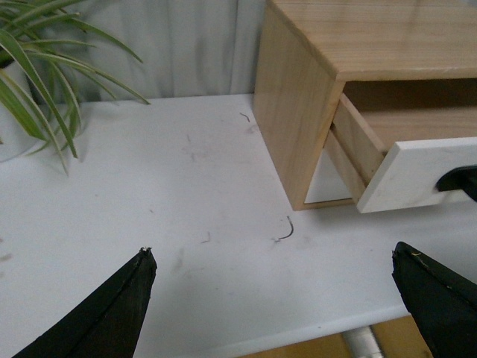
fingers to the drawer at (399, 133) forward along the gripper's pointing direction (inches):
10.1
the drawer at (399, 133) L/R of the jaws:
right
